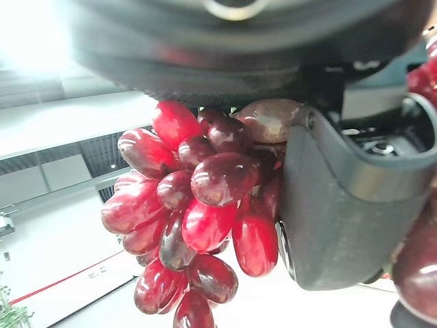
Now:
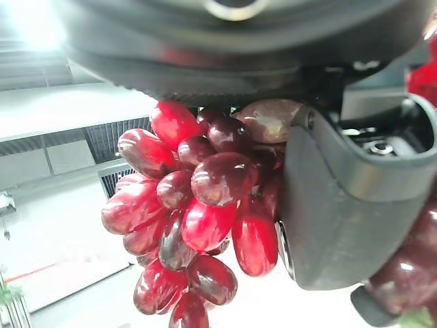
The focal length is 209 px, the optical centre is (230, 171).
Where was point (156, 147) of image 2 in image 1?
moved
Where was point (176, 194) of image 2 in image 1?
moved
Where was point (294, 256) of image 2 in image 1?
on the gripper
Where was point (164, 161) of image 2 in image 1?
moved
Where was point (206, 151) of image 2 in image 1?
moved
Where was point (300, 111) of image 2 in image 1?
on the gripper
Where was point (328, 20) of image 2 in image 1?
on the gripper
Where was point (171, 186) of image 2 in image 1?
moved
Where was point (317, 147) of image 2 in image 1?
on the gripper
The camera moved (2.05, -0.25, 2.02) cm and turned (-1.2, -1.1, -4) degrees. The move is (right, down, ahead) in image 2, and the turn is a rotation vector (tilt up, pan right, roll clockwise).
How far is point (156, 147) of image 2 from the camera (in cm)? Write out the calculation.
Same point in image 1: it moved, so can't triangulate
Depth by eye ≈ 9.2 cm
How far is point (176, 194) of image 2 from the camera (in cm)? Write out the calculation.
Same point in image 1: it moved, so can't triangulate
Depth by eye ≈ 8.2 cm
